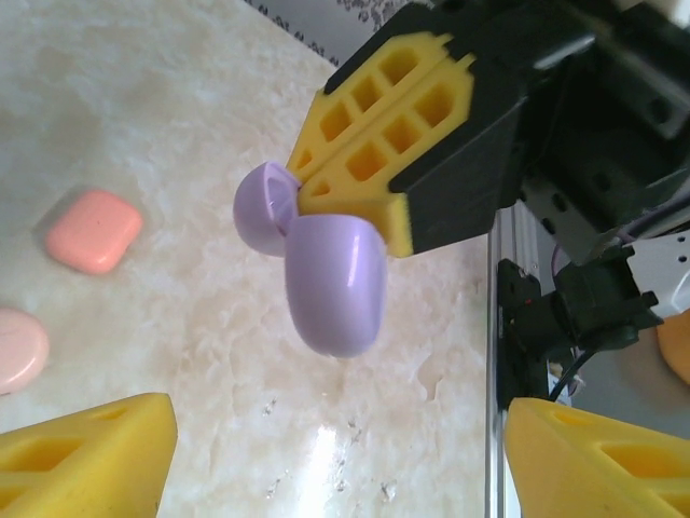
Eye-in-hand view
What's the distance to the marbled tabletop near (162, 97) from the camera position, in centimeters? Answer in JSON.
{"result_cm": 38.3}
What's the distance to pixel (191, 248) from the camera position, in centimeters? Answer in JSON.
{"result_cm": 33.1}
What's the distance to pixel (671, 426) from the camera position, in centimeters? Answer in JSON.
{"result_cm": 58.6}
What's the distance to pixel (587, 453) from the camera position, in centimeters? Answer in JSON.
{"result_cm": 6.5}
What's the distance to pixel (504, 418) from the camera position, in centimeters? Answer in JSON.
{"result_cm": 42.5}
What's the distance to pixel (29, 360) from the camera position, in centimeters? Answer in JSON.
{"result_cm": 23.0}
